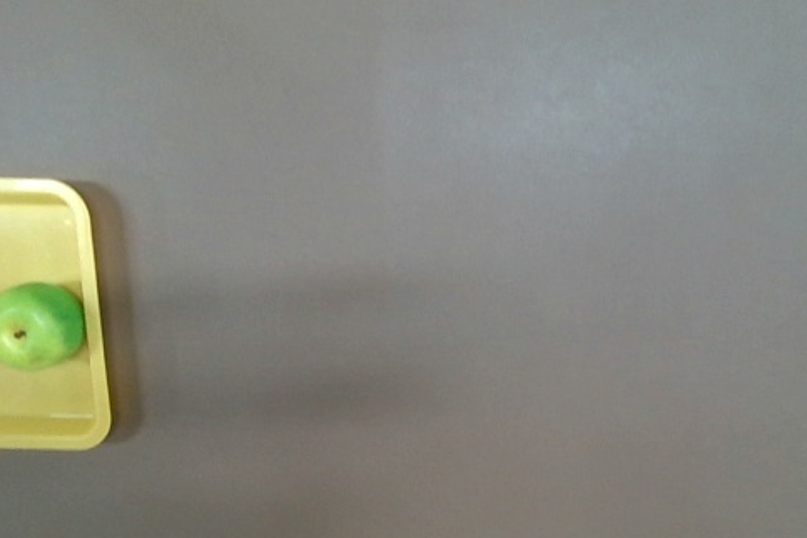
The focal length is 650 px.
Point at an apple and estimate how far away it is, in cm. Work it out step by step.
Position in the image: (34, 321)
Opposite edges: (34, 283), (34, 370)
Size in the image = 370 − 283 = 87 px
True size ≈ 8.0 cm
Distance = focal length × true size / size in the image = 650 × 8.0 / 87 = 59.8 cm
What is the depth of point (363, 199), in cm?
60.7
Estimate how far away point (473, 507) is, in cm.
67.6
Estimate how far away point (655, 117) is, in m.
0.582
